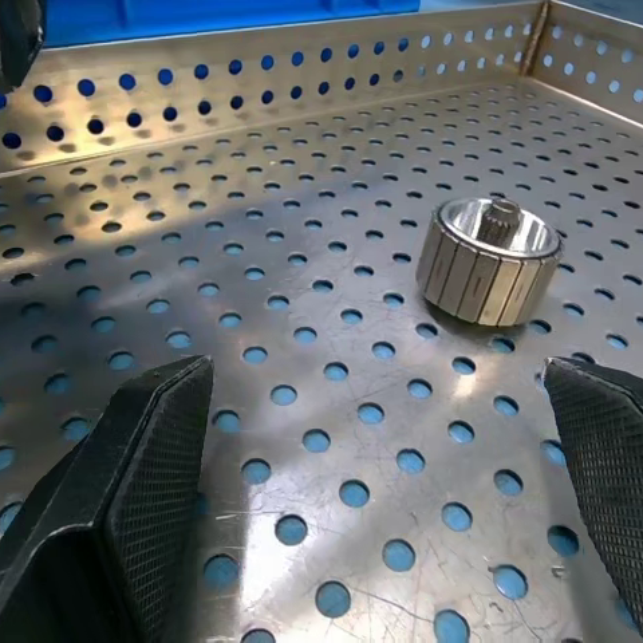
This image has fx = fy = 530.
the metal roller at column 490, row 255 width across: 36mm
